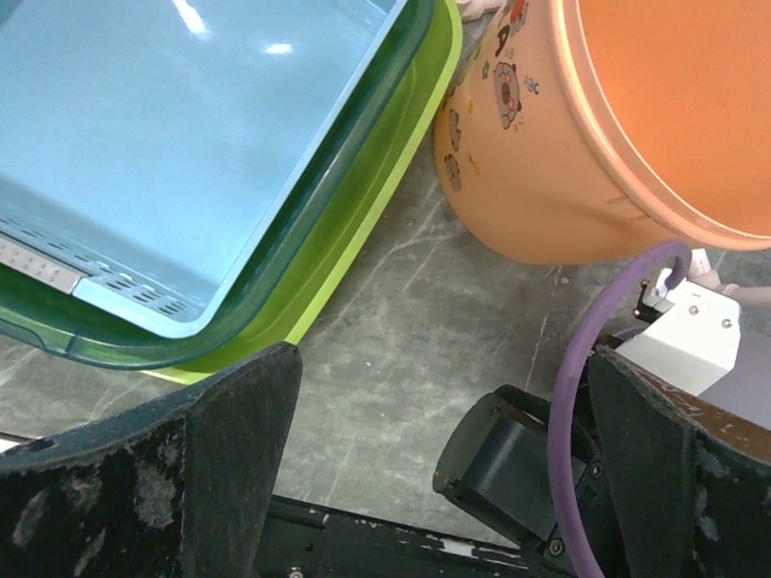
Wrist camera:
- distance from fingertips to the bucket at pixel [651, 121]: 0.41 m.
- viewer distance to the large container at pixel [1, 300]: 0.27 m.
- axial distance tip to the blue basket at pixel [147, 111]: 0.24 m.
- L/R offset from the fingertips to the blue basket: Left 0.21 m.
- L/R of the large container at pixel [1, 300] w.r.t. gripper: Left.
